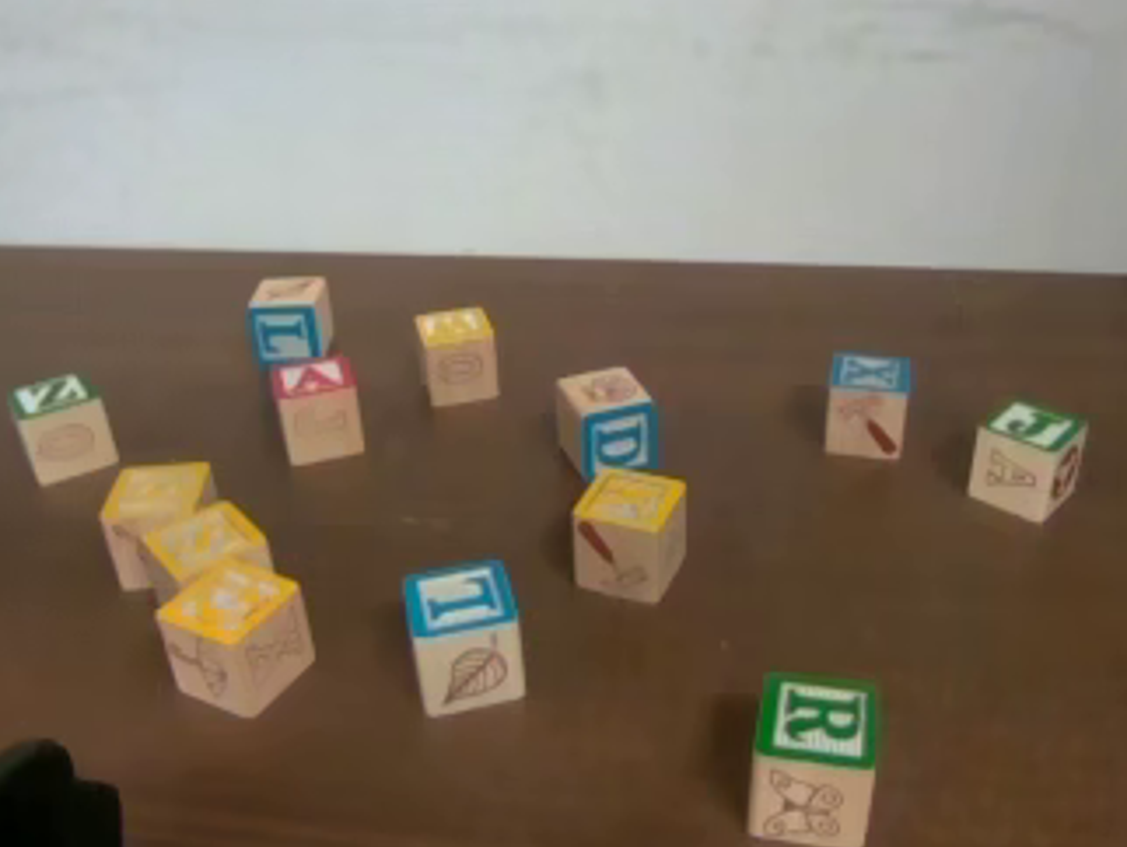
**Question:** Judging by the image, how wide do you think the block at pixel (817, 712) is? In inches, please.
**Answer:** 1 inch

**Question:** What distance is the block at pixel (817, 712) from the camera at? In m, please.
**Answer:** 0.29 metres

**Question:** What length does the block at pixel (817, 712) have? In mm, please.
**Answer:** 42 millimetres

